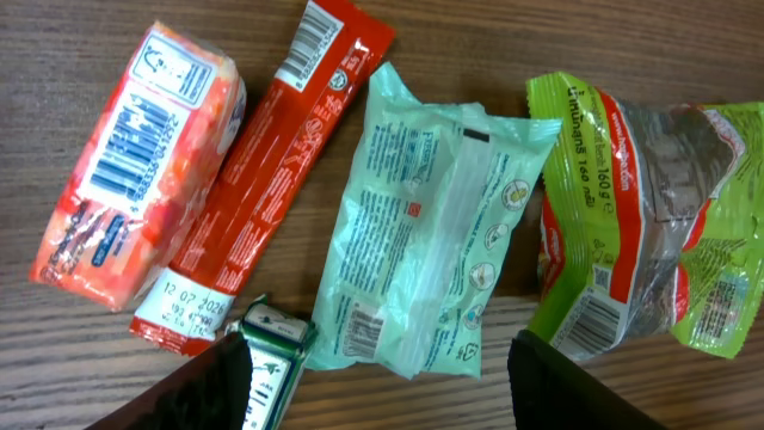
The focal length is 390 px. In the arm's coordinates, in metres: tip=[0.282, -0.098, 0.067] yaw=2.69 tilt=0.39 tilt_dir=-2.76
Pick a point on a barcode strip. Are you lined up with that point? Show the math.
Barcode strip: pixel (364, 326)
Where the gripper would land: (335, 270)
Offset right in the image ≈ 0.010 m
Offset up in the image ≈ -0.023 m
Image right, in the arm's axes = (cos(yaw), sin(yaw)) = (cos(2.69), sin(2.69)) = (-0.900, 0.436)
Image up, in the arm's axes = (-sin(yaw), cos(yaw)) = (-0.436, -0.900)
Move = offset right * image right + offset up * image up = 0.010 * (-0.900, 0.436) + (-0.023) * (-0.436, -0.900) = (0.001, 0.025) m
Goal = tip + move = (0.282, -0.098) + (0.001, 0.025) = (0.283, -0.073) m
Length of the move = sqrt(0.001^2 + 0.025^2) = 0.025 m
Lined up (within 0.02 m)? 0.025 >= 0.02, so no
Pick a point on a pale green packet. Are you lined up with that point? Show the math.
Pale green packet: pixel (449, 160)
Where the gripper would land: (335, 270)
Offset right in the image ≈ 0.040 m
Offset up in the image ≈ 0.045 m
Image right, in the arm's axes = (cos(yaw), sin(yaw)) = (cos(2.69), sin(2.69)) = (-0.900, 0.436)
Image up, in the arm's axes = (-sin(yaw), cos(yaw)) = (-0.436, -0.900)
Move = offset right * image right + offset up * image up = 0.040 * (-0.900, 0.436) + 0.045 * (-0.436, -0.900) = (-0.056, -0.023) m
Goal = tip + move = (0.282, -0.098) + (-0.056, -0.023) = (0.226, -0.121) m
Length of the move = sqrt((-0.056)^2 + (-0.023)^2) = 0.061 m
Lined up (within 0.02 m)? 0.061 >= 0.02, so no
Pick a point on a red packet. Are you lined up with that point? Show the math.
Red packet: pixel (131, 202)
Where the gripper would land: (335, 270)
Offset right in the image ≈ -0.060 m
Offset up in the image ≈ 0.036 m
Image right, in the arm's axes = (cos(yaw), sin(yaw)) = (cos(2.69), sin(2.69)) = (-0.900, 0.436)
Image up, in the arm's axes = (-sin(yaw), cos(yaw)) = (-0.436, -0.900)
Move = offset right * image right + offset up * image up = -0.060 * (-0.900, 0.436) + 0.036 * (-0.436, -0.900) = (0.038, -0.059) m
Goal = tip + move = (0.282, -0.098) + (0.038, -0.059) = (0.320, -0.157) m
Length of the move = sqrt(0.038^2 + (-0.059)^2) = 0.070 m
Lined up (within 0.02 m)? 0.070 >= 0.02, so no
